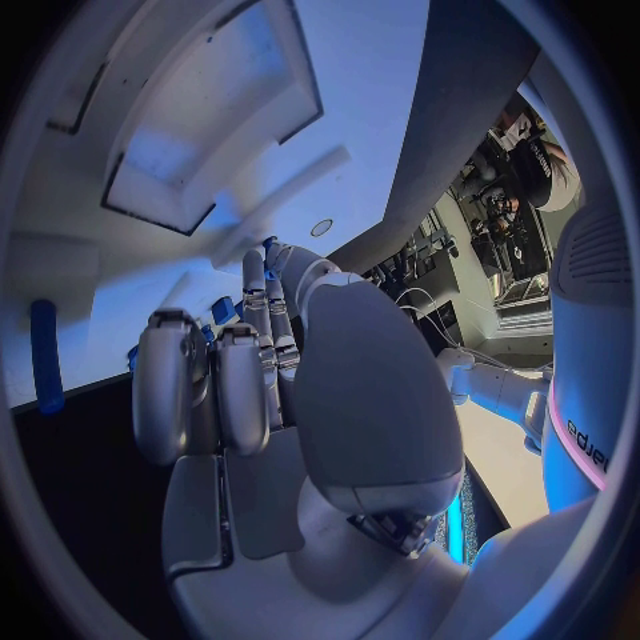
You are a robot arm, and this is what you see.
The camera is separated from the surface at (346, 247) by twenty-seven centimetres.
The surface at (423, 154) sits thirteen centimetres from the camera.
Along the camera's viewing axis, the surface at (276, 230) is twelve centimetres out.
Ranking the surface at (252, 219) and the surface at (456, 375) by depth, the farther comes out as the surface at (456, 375).
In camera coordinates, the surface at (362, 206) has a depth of seventeen centimetres.
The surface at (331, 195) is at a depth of twelve centimetres.
